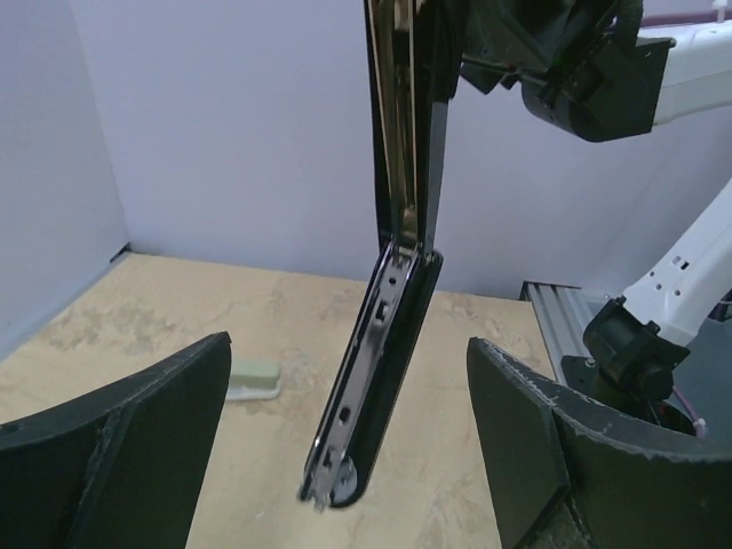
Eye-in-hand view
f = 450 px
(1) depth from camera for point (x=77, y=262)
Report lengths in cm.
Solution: 70.8 centimetres
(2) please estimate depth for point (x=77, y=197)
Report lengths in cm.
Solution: 69.0 centimetres
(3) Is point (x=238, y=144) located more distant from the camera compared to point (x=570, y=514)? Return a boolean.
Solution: true
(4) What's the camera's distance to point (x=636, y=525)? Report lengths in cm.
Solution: 5.8 centimetres
